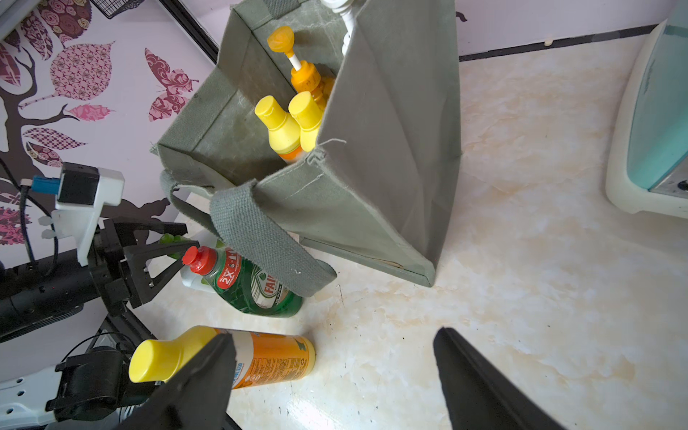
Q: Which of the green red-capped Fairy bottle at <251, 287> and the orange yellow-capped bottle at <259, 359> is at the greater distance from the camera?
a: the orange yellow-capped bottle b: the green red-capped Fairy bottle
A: b: the green red-capped Fairy bottle
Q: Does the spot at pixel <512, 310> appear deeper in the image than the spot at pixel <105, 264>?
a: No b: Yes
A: b: Yes
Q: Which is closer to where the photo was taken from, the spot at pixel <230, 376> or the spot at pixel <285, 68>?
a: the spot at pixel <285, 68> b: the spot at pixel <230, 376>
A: b: the spot at pixel <230, 376>
